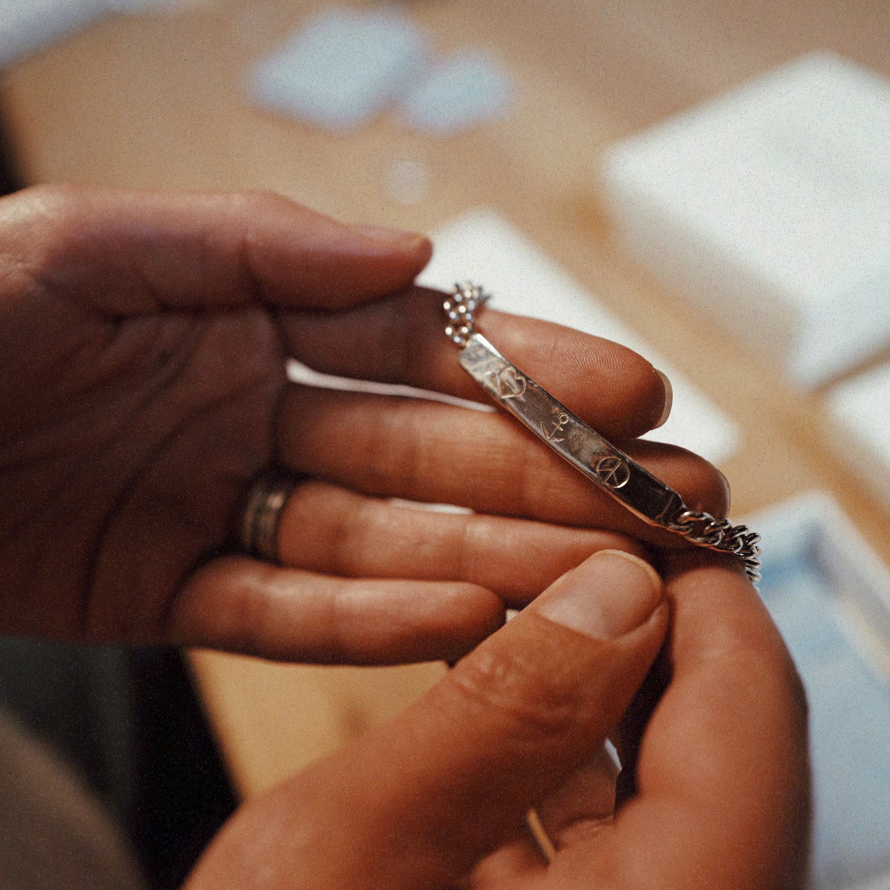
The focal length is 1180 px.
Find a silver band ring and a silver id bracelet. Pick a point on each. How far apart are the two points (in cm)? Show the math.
Silver band ring: at (265, 514), depth ≈ 24.9 cm
Silver id bracelet: at (586, 441), depth ≈ 20.0 cm
Gap across the image ≈ 6.4 cm
Depth gap = 24.9 - 20.0 = 4.9 cm
Total distance = √(gap across the image² + depth gap²) = √(6.4² + 4.9²) = 8.1 cm
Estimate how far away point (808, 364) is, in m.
0.284
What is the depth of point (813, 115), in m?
0.318
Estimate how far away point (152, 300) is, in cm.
25.1
